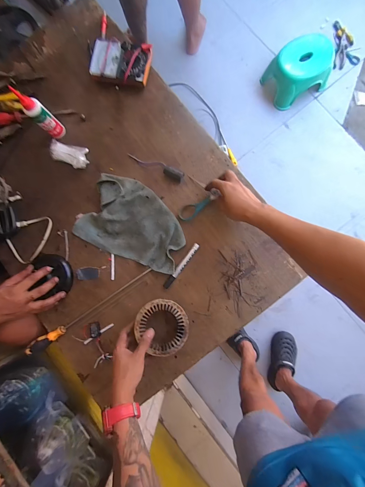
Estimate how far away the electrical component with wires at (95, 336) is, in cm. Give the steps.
Edges: (83, 344), (113, 323)
Real span: about 9.3 cm
Apparent span = sqrt((113 - 83)^2 + (344 - 323)^2) = 37 px
Focal length: about 240 px
Distance from the camera = focal length * real span / apparent span = 240 * 9.3 / 37 = 60.3 cm
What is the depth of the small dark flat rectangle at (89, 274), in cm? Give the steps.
Edges: (75, 274), (99, 273)
Real span: about 6.2 cm
Apparent span = sqrt((99 - 75)^2 + (274 - 273)^2) = 24 px
Distance from the camera = focal length * real span / apparent span = 240 * 6.2 / 24 = 62.0 cm
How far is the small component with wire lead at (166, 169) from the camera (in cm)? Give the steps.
Edges: (129, 154), (182, 180)
Real span: about 15.4 cm
Apparent span = sqrt((182 - 129)^2 + (180 - 154)^2) = 59 px
Distance from the camera = focal length * real span / apparent span = 240 * 15.4 / 59 = 62.6 cm
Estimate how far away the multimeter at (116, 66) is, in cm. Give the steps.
Edges: (90, 59), (151, 66)
Real span: about 16.1 cm
Apparent span = sqrt((151 - 90)^2 + (66 - 59)^2) = 61 px
Distance from the camera = focal length * real span / apparent span = 240 * 16.1 / 61 = 63.3 cm
